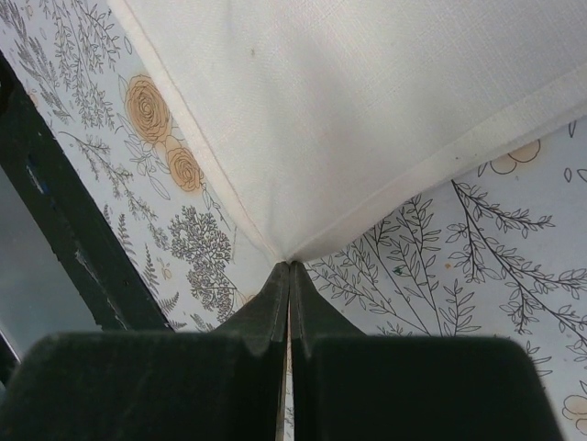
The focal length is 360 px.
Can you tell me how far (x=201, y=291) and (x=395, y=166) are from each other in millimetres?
170

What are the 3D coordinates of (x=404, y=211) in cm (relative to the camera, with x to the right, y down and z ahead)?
(4.6, -0.5, 15.0)

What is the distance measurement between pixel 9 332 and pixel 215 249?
61.3 cm

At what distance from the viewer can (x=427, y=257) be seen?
152 mm

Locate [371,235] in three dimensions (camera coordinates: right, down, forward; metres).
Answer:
(0.035, 0.005, 0.163)

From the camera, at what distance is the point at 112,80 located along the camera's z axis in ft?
0.722

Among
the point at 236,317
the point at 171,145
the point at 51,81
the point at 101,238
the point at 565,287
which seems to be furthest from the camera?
the point at 101,238

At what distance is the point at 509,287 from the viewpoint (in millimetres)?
138

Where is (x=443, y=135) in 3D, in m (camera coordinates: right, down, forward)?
(0.051, -0.030, 0.122)

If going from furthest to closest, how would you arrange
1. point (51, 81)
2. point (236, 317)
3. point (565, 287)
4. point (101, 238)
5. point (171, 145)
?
point (101, 238) → point (51, 81) → point (171, 145) → point (565, 287) → point (236, 317)

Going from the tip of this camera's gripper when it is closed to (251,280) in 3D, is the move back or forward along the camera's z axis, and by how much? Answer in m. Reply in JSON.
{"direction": "forward", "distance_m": 0.069}

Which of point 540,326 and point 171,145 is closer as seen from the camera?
point 540,326

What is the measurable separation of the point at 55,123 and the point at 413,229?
27.7cm

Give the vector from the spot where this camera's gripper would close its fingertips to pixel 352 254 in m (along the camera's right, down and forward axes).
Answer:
(0.029, -0.005, 0.023)

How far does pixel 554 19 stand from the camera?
0.099m

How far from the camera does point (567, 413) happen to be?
0.473 ft

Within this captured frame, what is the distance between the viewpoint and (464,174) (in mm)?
132

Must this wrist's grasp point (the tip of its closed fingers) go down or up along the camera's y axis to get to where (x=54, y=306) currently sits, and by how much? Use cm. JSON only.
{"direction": "down", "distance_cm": 8.0}

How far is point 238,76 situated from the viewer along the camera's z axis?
0.512ft

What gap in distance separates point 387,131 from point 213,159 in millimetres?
88

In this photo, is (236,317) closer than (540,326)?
Yes

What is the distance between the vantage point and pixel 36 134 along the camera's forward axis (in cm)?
29.9

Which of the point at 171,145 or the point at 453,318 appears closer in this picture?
the point at 453,318

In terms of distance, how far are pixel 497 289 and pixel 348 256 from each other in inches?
2.51

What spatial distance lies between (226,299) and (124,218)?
0.342ft

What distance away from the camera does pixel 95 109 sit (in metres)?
0.240

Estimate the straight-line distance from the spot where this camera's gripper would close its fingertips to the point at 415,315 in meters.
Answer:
0.064
